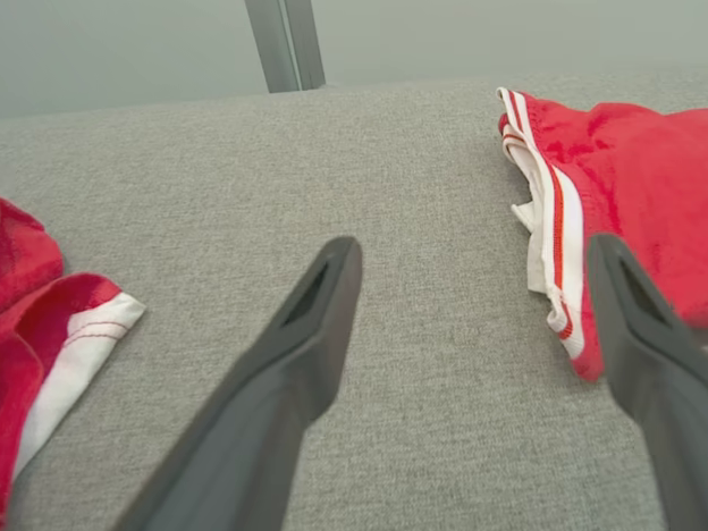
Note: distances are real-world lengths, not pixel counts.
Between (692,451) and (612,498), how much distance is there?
0.118 meters

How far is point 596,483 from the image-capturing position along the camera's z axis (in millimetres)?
168

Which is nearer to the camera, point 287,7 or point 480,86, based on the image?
point 480,86

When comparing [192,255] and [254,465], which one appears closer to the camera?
[254,465]

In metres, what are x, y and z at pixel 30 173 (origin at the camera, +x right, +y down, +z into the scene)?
(-0.185, -0.055, 0.350)

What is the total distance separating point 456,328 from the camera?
0.216 m

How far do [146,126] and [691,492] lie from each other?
1.294 feet

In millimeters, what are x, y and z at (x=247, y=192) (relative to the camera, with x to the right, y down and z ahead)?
(-55, -39, 304)

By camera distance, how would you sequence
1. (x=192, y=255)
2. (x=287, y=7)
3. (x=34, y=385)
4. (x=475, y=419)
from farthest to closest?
(x=287, y=7)
(x=192, y=255)
(x=34, y=385)
(x=475, y=419)

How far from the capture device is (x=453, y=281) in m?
0.233

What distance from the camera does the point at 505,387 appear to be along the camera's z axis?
0.639 feet

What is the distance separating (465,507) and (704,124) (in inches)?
8.48

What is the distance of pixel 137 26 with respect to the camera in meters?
0.677

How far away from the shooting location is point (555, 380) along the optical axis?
0.635 ft

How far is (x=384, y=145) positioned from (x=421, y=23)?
1.340 ft

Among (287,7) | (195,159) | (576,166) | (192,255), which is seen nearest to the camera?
(576,166)

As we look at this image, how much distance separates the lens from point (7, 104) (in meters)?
0.751

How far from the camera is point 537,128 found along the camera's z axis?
0.270 meters

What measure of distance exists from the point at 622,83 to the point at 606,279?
359 mm

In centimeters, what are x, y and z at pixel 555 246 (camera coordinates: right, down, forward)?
(7.4, -0.6, 19.8)

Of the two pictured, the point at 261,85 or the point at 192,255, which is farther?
the point at 261,85

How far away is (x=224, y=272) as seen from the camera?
25.7cm

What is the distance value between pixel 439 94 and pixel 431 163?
0.109 m
